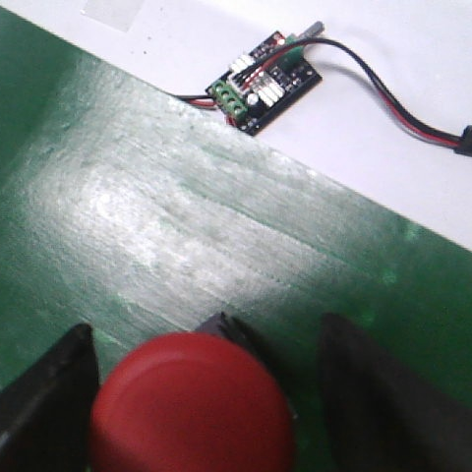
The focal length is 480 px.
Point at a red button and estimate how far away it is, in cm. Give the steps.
Position in the image: (189, 403)
Endpoints: (94, 402), (285, 402)
Apparent span = 285 − 94 = 191 px
Physical span ≈ 3.3 cm
Depth = focal length × physical span / apparent span = 480 × 3.3 / 191 = 8.3 cm
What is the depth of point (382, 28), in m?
0.250
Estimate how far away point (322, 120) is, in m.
0.245
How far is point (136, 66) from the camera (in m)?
0.265
